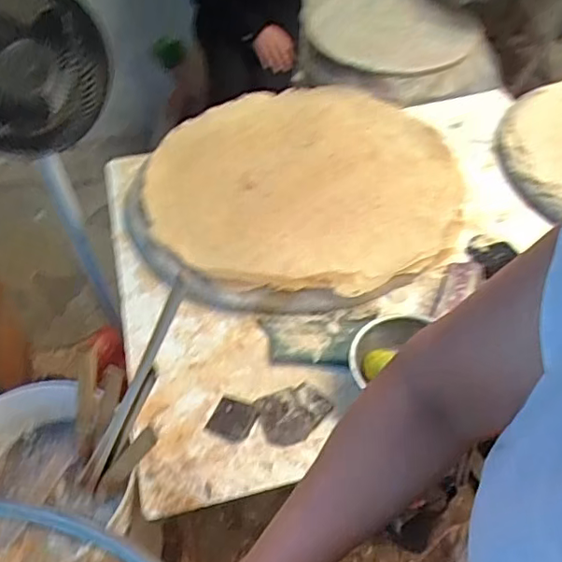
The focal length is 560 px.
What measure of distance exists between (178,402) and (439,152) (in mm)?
739

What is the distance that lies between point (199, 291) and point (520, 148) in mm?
700

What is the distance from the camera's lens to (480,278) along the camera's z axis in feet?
2.959

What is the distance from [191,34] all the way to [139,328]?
1.284m

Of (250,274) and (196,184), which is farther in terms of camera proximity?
(196,184)

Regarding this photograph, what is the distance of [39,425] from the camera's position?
0.867 meters

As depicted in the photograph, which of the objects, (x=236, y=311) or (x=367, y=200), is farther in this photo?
(x=367, y=200)

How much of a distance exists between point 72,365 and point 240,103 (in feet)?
3.245

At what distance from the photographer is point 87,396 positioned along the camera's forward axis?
0.847 m

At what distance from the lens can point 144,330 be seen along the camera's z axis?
91.9cm

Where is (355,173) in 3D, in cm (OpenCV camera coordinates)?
(15.0, -21.8, 112.9)

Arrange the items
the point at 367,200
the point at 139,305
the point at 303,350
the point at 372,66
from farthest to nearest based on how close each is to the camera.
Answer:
the point at 372,66 → the point at 367,200 → the point at 139,305 → the point at 303,350

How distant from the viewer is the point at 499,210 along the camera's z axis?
3.455 ft

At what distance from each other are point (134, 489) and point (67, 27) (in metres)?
0.745

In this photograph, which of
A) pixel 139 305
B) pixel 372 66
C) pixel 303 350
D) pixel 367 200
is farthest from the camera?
pixel 372 66

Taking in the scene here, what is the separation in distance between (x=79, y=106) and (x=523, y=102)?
0.946 meters

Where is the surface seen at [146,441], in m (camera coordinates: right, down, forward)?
(-0.178, 0.211, 0.734)

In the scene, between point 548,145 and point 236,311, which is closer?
point 236,311

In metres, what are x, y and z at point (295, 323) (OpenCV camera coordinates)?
(0.023, 0.069, 0.901)

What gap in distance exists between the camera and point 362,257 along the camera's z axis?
3.104 feet

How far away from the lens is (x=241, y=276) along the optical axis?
0.926 meters

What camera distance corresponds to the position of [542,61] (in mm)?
2185

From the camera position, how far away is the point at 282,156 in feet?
3.902
